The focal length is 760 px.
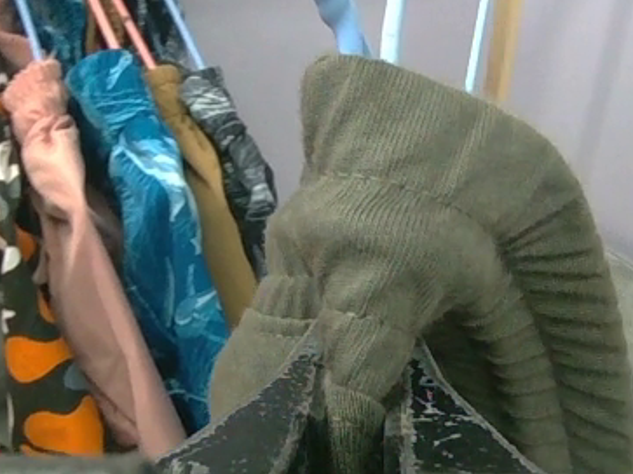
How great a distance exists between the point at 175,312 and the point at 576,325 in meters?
0.296

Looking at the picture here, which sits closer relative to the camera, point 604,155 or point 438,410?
point 438,410

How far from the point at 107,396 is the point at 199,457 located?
1.107 feet

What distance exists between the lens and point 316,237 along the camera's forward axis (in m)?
0.100

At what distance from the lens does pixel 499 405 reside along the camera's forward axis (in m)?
0.123

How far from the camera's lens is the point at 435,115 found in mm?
98

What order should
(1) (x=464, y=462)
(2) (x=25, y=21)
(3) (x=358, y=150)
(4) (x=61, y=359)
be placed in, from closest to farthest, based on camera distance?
(1) (x=464, y=462) → (3) (x=358, y=150) → (4) (x=61, y=359) → (2) (x=25, y=21)

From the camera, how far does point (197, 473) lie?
0.250 ft

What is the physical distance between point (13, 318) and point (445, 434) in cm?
31.3

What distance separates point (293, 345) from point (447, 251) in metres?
0.029

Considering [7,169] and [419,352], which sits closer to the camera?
[419,352]

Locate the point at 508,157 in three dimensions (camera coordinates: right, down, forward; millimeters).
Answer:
(27, -11, 102)

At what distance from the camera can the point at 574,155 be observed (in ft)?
3.303

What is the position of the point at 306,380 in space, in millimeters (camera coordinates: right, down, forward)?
(-1, 20, 107)

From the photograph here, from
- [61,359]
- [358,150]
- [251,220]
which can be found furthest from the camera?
[251,220]

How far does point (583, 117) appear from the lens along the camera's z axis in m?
0.974

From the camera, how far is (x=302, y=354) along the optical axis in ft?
0.380

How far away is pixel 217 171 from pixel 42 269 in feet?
0.315

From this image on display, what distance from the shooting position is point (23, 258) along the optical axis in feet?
1.162

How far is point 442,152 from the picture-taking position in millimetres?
99

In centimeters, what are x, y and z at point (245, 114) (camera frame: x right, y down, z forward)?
(-7.7, -13.8, 86.5)

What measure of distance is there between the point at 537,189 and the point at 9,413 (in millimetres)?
346

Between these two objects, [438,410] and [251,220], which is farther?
[251,220]
